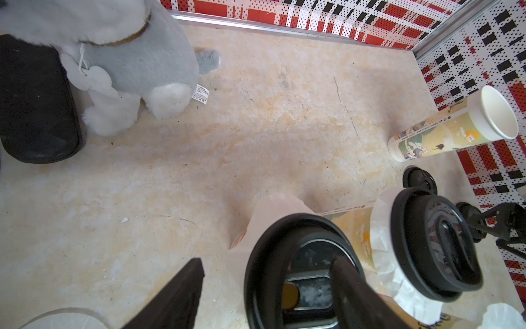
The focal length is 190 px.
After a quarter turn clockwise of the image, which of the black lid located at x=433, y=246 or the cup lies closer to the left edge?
The black lid.
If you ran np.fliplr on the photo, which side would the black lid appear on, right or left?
Left.
